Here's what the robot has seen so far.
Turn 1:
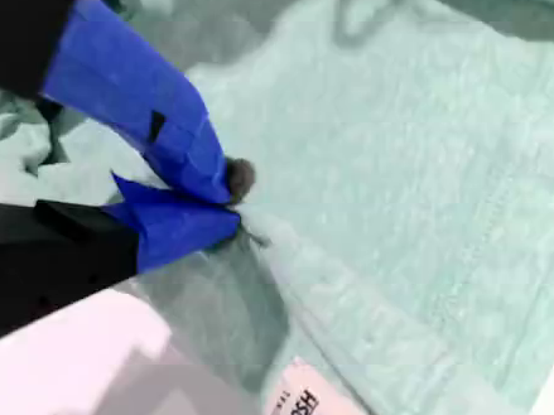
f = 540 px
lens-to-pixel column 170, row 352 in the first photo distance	148 millimeters
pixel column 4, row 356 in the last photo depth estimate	173 millimeters
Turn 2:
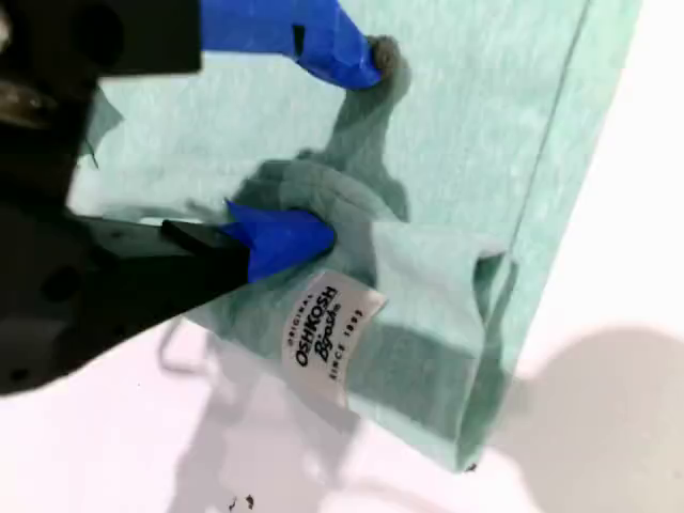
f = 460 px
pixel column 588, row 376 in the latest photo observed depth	81 millimeters
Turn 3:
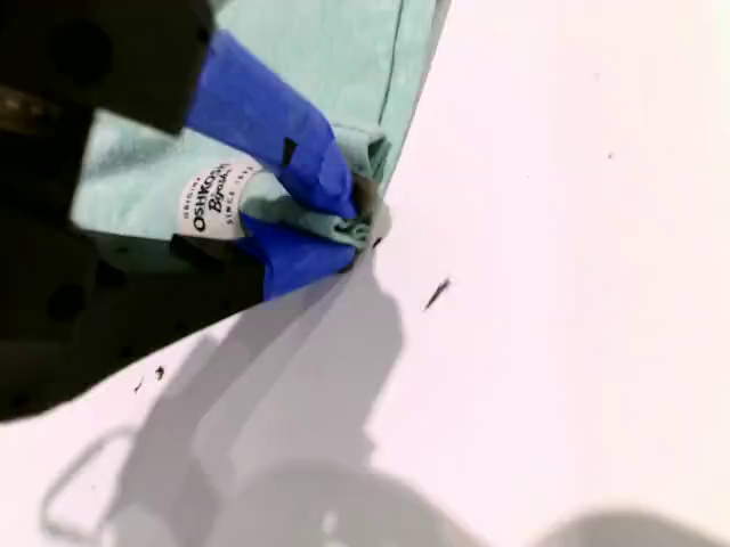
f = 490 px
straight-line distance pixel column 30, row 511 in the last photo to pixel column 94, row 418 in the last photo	28 millimeters
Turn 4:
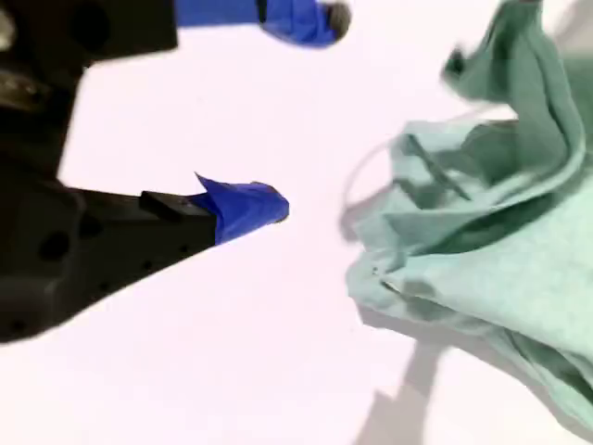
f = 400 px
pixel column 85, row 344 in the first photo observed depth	161 millimeters
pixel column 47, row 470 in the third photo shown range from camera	132 millimeters
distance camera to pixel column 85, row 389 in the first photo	156 millimeters
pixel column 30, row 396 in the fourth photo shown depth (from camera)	331 millimeters
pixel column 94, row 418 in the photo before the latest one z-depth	134 millimeters
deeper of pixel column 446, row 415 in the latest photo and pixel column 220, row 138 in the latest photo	Pixel column 220, row 138 in the latest photo
